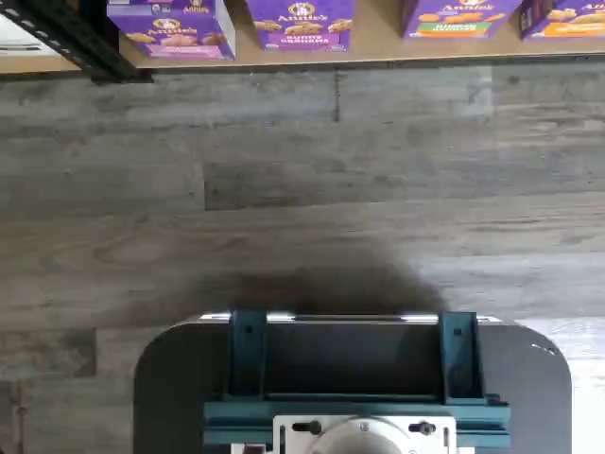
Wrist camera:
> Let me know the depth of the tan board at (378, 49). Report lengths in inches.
36 in.
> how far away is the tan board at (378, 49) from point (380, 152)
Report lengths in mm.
It's about 169 mm.
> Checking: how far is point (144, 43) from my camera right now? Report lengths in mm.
About 826 mm from the camera.
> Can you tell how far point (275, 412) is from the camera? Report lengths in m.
That's 0.61 m.
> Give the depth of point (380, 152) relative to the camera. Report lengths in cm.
Depth: 99 cm.
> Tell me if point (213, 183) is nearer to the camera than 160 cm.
Yes.
